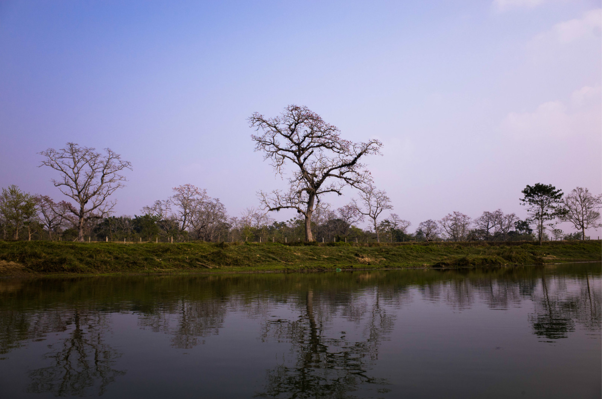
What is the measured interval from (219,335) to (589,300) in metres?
12.9

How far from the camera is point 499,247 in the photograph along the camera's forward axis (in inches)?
2114

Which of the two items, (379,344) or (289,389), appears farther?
(379,344)

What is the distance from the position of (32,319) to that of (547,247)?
220 feet

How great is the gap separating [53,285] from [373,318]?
18.4 metres

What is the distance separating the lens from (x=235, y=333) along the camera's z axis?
927 centimetres

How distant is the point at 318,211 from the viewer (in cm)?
5619

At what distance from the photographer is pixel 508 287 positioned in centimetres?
1895

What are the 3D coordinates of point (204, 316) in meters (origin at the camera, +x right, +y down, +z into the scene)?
(-2.81, 3.41, 11.44)

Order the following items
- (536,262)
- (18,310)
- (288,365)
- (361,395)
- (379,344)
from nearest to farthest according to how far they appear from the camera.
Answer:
(361,395), (288,365), (379,344), (18,310), (536,262)

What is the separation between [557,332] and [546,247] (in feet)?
195

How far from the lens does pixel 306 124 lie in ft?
160

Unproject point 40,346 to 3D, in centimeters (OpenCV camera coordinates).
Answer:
(-534, 301, 801)

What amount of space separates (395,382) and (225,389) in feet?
8.32

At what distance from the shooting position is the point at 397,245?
51.4 meters

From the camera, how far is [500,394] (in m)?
5.46

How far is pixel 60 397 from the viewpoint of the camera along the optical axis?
18.1 feet

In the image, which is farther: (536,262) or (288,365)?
(536,262)

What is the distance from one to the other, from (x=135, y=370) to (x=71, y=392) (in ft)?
3.56

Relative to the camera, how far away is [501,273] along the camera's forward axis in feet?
96.5

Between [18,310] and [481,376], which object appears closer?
[481,376]

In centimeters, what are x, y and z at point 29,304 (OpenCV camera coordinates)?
(-944, 364, 1357)

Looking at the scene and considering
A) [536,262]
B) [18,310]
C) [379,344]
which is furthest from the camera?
[536,262]
